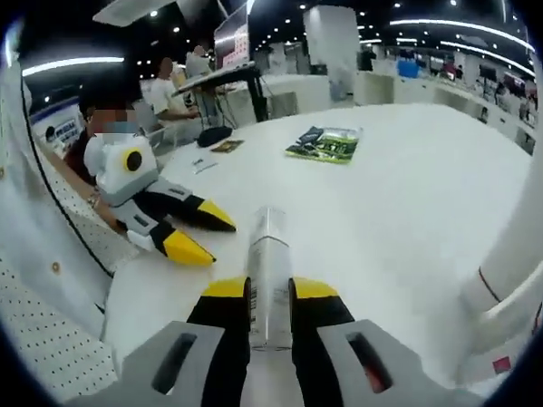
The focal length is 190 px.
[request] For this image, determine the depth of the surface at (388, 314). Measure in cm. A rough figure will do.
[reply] 12
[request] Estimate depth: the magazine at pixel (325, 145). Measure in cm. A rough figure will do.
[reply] 33
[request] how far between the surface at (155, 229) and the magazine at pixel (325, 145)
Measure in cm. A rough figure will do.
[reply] 30
